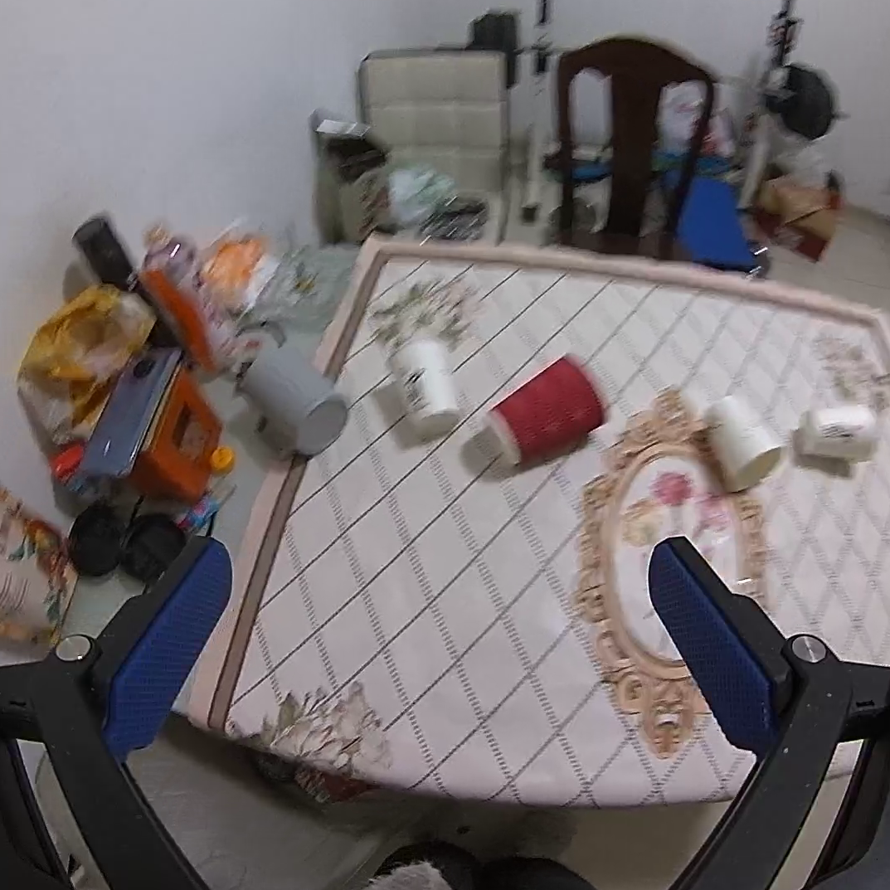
Operator: Viewing this photo the right way up, on which side of the plain white cup seen at (748, 451) does the red cup seen at (550, 414) appear: left or right?
[A] right
[B] left
Robot: B
Operator: A puck slides from the plain white cup seen at (748, 451) horizontally toward the left border of the image. Will it go over the image's central vertical line?
[A] no
[B] yes
Robot: B
